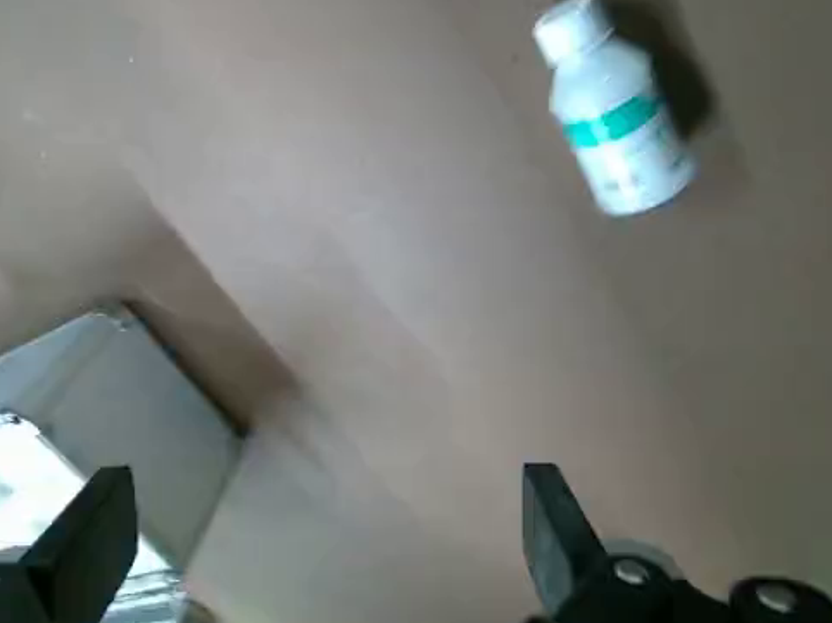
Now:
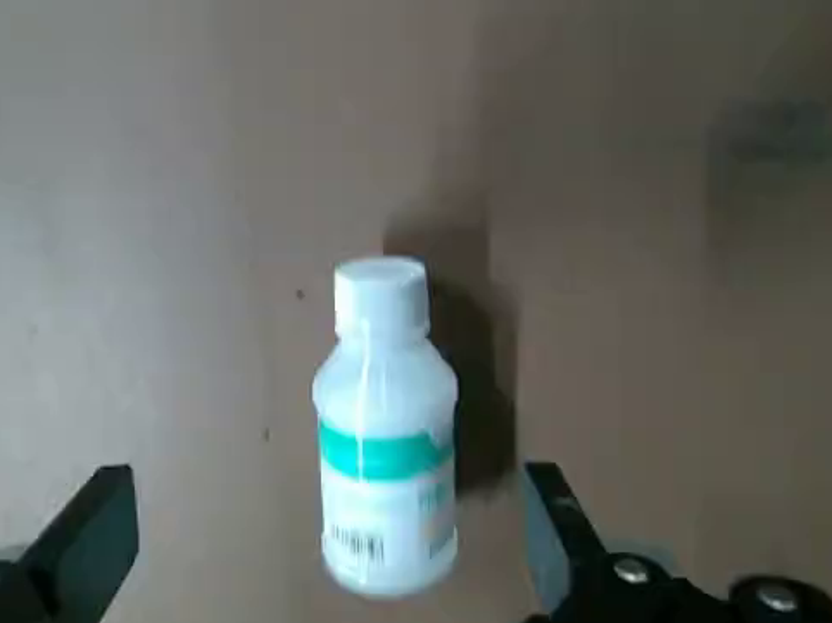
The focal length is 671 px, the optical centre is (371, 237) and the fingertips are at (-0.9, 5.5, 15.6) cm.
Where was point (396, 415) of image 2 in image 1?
[613, 92]
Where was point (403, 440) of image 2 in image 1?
[625, 106]
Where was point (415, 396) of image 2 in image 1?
[620, 74]
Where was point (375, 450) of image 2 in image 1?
[609, 119]
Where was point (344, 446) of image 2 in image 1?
[586, 129]
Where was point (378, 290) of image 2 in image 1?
[567, 23]
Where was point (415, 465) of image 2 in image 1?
[640, 118]
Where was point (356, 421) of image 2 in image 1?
[589, 109]
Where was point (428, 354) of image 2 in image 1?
[618, 43]
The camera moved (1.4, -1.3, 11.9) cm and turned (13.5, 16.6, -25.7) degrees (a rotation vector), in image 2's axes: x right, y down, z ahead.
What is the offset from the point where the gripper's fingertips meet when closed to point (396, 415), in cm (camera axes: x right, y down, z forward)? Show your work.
Match in image 1: (613, 92)
Lens distortion: small
Without the rotation = (613, 92) rotated by (-13.5, -16.6, 25.7) degrees = (415, 321)
Shift in y = 321 - 415 = -94 px
Pixels from centre = 321 - 237 = 84 px
Depth = (focal length × move down - pixels from centre × move ahead) / shift = (671 × (-1.3) - 84 × 11.9) / (-94) = (-872.3 - 999.6) / (-94) = -1871.9 / (-94) = 19.9 cm
Right of the camera = (x - centre x) × depth / focal length = (396 - 371) × 19.9 / 671 = 0.7 cm
Down from the camera = (y - centre y) × depth / focal length = (415 - 237) × 19.9 / 671 = 5.3 cm
From the fingertips = (right, down, depth) - fingertips = (0.7, 5.3, 19.9) - (-0.9, 5.5, 15.6) = (1.6, -0.2, 4.3) cm
Between the fingers? no
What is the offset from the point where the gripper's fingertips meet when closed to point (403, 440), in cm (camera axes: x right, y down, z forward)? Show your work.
Match in image 1: (625, 106)
Lens distortion: small
Without the rotation = (625, 106) rotated by (-13.5, -16.6, 25.7) degrees = (419, 338)
Shift in y = 338 - 440 = -102 px
Pixels from centre = 338 - 237 = 101 px
Depth = (focal length × move down - pixels from centre × move ahead) / shift = (671 × (-1.3) - 101 × 11.9) / (-102) = (-872.3 - 1201.9) / (-102) = -2074.2 / (-102) = 20.3 cm
Right of the camera = (x - centre x) × depth / focal length = (403 - 371) × 20.3 / 671 = 1.0 cm
Down from the camera = (y - centre y) × depth / focal length = (440 - 237) × 20.3 / 671 = 6.1 cm
From the fingertips = (right, down, depth) - fingertips = (1.0, 6.1, 20.3) - (-0.9, 5.5, 15.6) = (1.9, 0.6, 4.7) cm
Between the fingers? no
